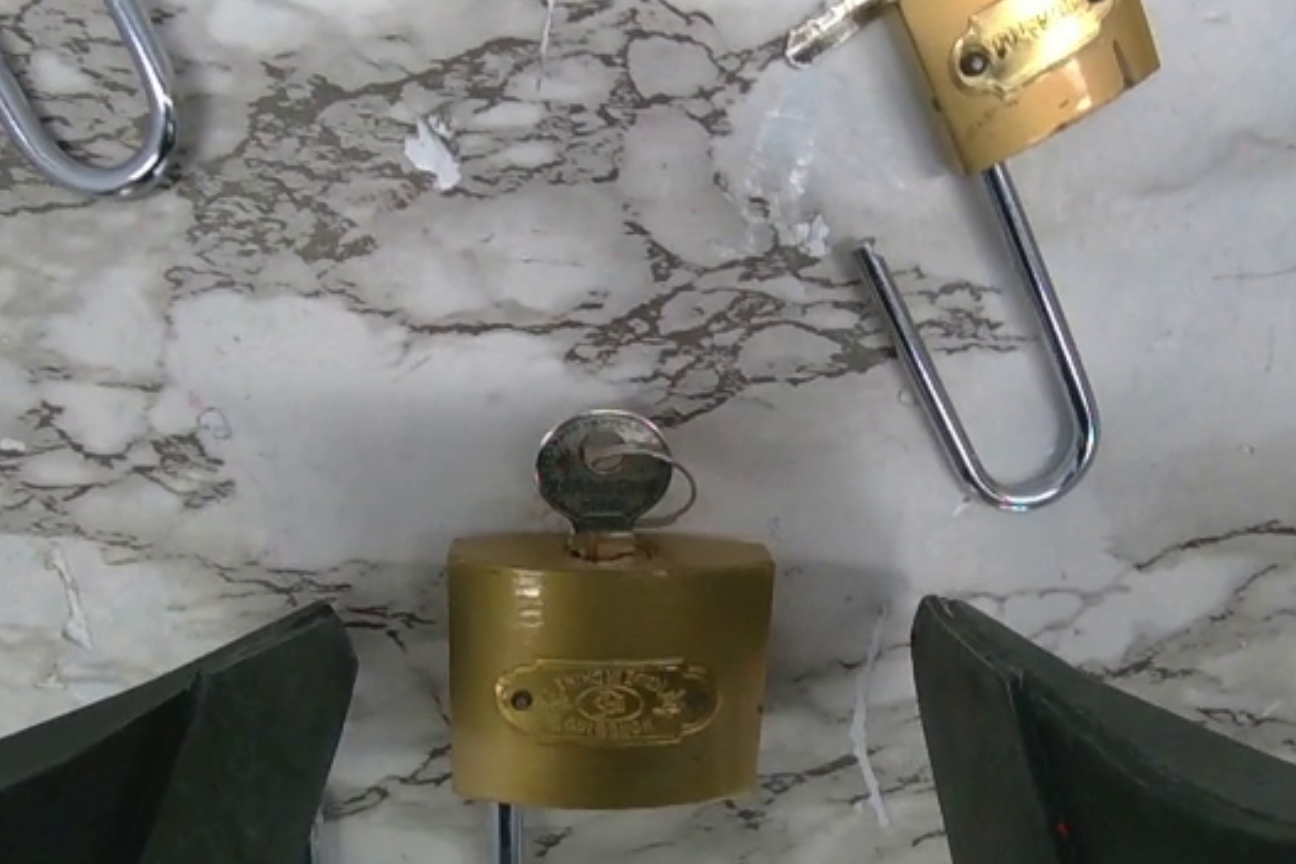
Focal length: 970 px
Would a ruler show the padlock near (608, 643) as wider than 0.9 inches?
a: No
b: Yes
b
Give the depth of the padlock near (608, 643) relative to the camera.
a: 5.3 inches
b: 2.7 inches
a
